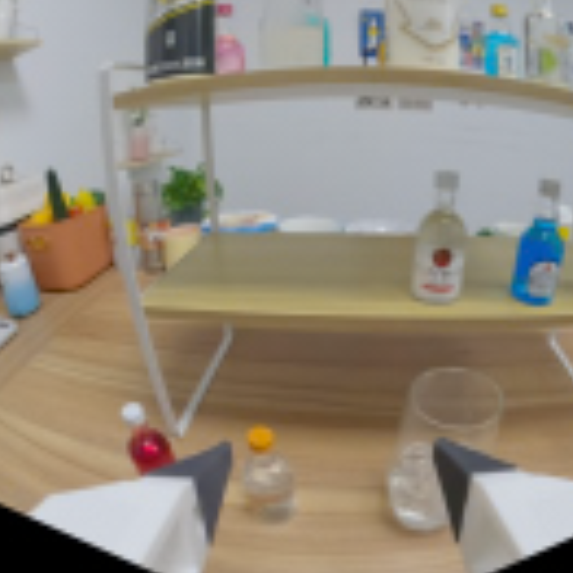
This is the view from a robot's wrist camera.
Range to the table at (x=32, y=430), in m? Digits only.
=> 0.358
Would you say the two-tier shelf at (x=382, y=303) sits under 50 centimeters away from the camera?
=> yes
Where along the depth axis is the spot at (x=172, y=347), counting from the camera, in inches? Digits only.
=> 20.8
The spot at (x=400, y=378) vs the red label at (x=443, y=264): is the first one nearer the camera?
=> no
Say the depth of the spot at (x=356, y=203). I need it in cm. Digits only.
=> 205.9
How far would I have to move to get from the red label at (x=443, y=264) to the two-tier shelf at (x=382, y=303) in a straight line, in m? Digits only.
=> 0.055
